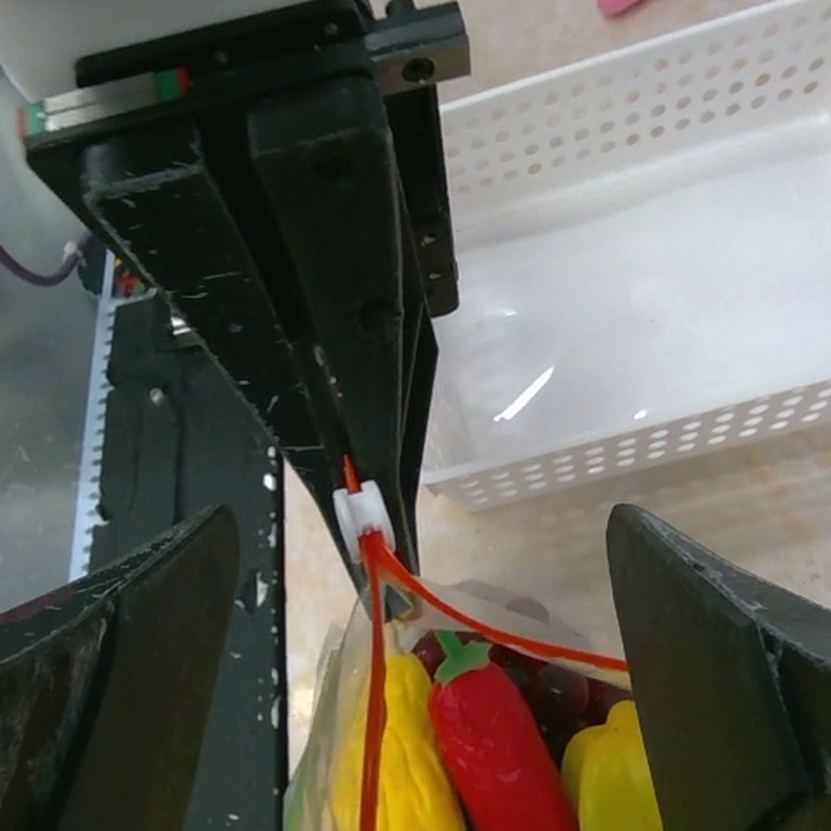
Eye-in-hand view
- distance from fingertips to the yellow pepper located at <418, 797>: 130 mm.
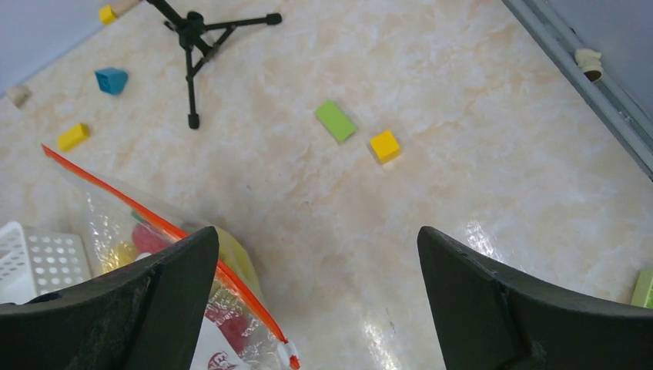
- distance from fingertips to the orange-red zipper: 105 mm.
